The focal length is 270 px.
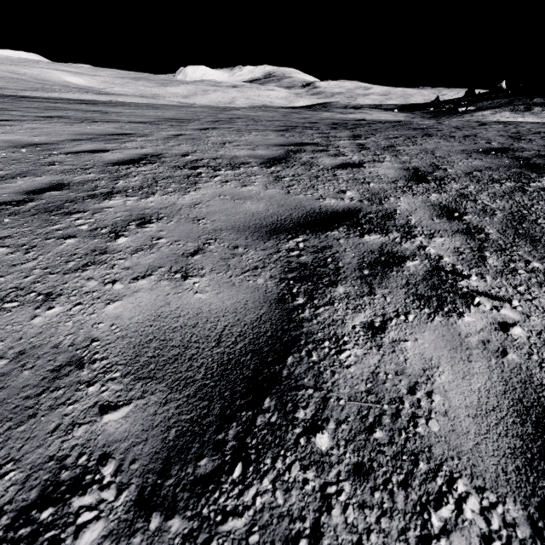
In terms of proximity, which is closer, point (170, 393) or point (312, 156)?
point (170, 393)

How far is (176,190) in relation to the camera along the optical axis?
296cm

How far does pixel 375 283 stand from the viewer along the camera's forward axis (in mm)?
1669

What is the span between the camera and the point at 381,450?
89 centimetres

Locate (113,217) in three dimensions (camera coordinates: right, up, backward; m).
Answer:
(-1.34, 0.46, -2.30)

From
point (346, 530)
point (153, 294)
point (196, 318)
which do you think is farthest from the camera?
point (153, 294)

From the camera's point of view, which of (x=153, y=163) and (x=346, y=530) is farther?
(x=153, y=163)

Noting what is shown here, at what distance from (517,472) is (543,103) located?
4504cm

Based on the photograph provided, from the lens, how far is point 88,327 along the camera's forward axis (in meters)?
1.27

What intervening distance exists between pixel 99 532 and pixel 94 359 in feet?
1.97

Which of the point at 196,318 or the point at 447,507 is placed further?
the point at 196,318

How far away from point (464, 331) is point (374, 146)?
5818 mm

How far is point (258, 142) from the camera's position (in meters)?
5.80

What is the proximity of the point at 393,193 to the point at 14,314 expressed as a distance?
347 cm

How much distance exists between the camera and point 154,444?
873 mm

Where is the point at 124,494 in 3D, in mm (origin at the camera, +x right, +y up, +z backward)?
(-415, -623, -766)

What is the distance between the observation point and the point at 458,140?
266 inches

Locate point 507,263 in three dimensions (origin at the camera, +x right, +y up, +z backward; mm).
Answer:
(1686, 64, -1958)

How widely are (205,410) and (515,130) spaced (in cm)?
1289

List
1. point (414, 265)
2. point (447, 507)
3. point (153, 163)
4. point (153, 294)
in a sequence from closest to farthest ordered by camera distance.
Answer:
point (447, 507)
point (153, 294)
point (414, 265)
point (153, 163)

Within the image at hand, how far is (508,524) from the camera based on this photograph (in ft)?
2.46

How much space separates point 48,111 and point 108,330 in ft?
35.1

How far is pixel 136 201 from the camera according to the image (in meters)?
2.63
